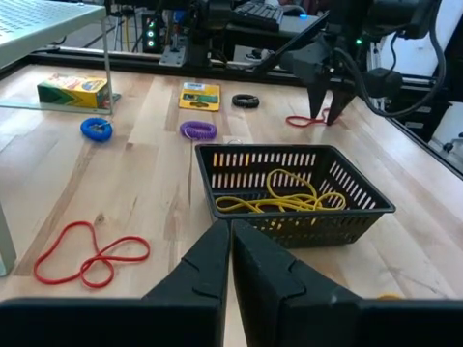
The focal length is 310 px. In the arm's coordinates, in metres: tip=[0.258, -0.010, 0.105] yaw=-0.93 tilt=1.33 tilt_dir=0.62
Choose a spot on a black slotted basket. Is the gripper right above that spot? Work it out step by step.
Black slotted basket: pixel (236, 165)
Going straight down, the gripper lands: below the picture
Error right in the picture ≈ 0.034 m
Error up in the picture ≈ 0.205 m
Picture right, in the arm's axes = (cos(yaw), sin(yaw)) = (cos(-0.93), sin(-0.93)) = (0.598, -0.802)
Picture up, in the arm's axes = (-sin(yaw), cos(yaw)) = (0.802, 0.598)
Move = error right * picture right + error up * picture up = 0.034 * (0.598, -0.802) + 0.205 * (0.802, 0.598) = (0.185, 0.095) m
Target = tip + move = (0.258, -0.010) + (0.185, 0.095) = (0.443, 0.085) m
Length of the move = sqrt(0.185^2 + 0.095^2) = 0.208 m
Lined up (within 0.02 m)? 0.208 >= 0.02, so no
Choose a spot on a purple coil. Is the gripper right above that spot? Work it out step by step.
Purple coil: pixel (197, 130)
Going straight down, the gripper lands: below the picture
Error right in the picture ≈ -0.006 m
Error up in the picture ≈ 0.341 m
Picture right, in the arm's axes = (cos(yaw), sin(yaw)) = (cos(-0.93), sin(-0.93)) = (0.598, -0.802)
Picture up, in the arm's axes = (-sin(yaw), cos(yaw)) = (0.802, 0.598)
Move = error right * picture right + error up * picture up = -0.006 * (0.598, -0.802) + 0.341 * (0.802, 0.598) = (0.270, 0.209) m
Target = tip + move = (0.258, -0.010) + (0.270, 0.209) = (0.528, 0.199) m
Length of the move = sqrt(0.270^2 + 0.209^2) = 0.341 m
Lined up (within 0.02 m)? 0.341 >= 0.02, so no
